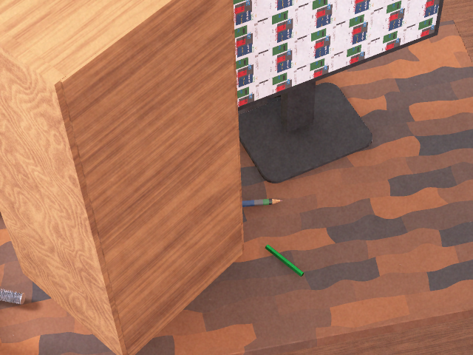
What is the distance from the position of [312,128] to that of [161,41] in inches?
28.10

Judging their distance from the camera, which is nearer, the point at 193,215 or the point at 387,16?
the point at 193,215

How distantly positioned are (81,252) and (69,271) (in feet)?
0.381

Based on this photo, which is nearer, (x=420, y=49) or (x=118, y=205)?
(x=118, y=205)

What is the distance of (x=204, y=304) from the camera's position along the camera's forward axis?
1.686 m

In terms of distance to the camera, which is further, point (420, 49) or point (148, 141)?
point (420, 49)

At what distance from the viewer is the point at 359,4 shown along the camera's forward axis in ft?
5.546

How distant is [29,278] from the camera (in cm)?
172.5

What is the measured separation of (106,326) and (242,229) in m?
0.280

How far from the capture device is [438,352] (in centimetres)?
248.1

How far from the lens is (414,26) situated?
1.801 metres

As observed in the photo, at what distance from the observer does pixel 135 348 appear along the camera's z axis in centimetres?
162.4

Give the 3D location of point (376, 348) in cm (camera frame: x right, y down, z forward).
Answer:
(33.7, 41.1, 249.2)

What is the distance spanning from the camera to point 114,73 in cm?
117.7

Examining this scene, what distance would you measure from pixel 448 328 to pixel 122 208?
137.8 cm

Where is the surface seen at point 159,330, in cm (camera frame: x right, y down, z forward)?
(-12.3, 24.4, 165.4)

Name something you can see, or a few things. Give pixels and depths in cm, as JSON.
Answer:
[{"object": "monitor", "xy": [305, 56], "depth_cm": 172.9}]

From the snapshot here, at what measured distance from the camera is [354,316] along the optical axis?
5.460ft
